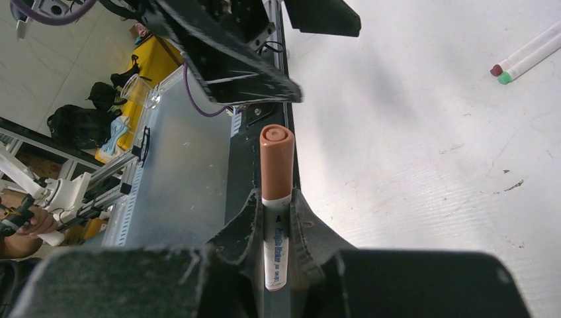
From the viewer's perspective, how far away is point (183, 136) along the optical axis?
71.5 centimetres

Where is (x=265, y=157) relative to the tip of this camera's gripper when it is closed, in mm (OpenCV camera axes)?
(-4, -19, -45)

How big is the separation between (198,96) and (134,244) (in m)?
0.39

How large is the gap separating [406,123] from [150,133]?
73.2cm

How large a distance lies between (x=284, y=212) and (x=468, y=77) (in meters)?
0.34

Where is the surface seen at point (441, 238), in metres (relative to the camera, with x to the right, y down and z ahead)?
(0.162, 0.078, 0.286)

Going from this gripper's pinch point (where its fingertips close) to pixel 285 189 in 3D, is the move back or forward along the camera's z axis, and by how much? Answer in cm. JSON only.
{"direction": "back", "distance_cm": 3.4}

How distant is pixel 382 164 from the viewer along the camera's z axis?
0.36 metres

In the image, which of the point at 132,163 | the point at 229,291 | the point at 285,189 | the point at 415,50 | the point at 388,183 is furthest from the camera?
the point at 132,163

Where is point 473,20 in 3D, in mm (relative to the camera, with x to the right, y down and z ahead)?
(252, -184, 370)

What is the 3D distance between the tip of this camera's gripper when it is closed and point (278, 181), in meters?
0.04

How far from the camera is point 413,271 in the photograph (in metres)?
0.03

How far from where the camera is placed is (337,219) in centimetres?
36.4

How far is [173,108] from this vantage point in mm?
825

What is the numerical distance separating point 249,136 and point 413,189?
0.32 m

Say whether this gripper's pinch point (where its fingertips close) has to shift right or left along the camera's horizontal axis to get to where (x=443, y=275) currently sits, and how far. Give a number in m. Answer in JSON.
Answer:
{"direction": "right", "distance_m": 0.020}

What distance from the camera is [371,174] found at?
0.36 meters

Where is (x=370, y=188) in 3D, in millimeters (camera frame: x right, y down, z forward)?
(111, 34, 356)

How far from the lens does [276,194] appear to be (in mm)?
115

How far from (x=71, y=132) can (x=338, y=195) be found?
259.8 cm

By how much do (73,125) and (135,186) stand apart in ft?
6.56

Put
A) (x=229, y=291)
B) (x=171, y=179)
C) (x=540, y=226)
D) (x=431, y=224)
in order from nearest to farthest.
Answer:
1. (x=229, y=291)
2. (x=540, y=226)
3. (x=431, y=224)
4. (x=171, y=179)

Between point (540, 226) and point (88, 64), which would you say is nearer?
point (540, 226)

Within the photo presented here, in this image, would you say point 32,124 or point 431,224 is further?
point 32,124

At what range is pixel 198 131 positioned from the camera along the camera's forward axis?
681mm

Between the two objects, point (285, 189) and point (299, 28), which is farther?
point (299, 28)

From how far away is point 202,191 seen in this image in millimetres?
568
